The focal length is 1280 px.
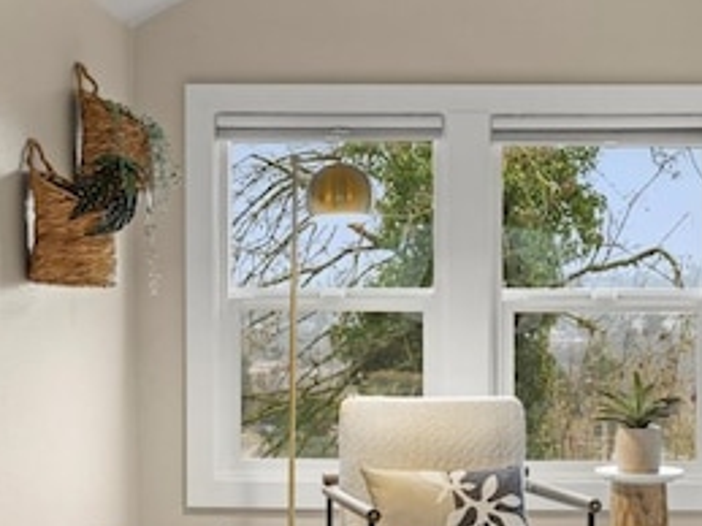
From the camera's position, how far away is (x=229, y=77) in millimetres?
4483

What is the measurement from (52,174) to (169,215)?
3.58 ft

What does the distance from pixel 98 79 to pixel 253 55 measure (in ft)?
1.96

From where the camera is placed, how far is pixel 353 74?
14.6 feet

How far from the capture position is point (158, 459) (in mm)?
4493

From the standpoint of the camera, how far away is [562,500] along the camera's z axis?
149 inches

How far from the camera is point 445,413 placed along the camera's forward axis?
13.5 ft

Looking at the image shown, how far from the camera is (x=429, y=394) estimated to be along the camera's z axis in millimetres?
4466

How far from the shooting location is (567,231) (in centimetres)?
448

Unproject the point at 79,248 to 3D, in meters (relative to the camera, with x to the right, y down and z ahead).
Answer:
(-0.71, -0.04, 3.42)

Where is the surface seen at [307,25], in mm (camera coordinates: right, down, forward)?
(-145, -818, 4476)

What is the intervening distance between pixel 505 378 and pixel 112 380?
52.8 inches

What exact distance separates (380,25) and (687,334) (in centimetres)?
152

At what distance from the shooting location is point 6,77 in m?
3.30

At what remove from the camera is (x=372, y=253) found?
14.9ft

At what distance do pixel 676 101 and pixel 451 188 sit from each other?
0.83 meters

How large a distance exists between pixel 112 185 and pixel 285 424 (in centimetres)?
144

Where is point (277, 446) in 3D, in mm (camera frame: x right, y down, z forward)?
(-257, 651, 4544)
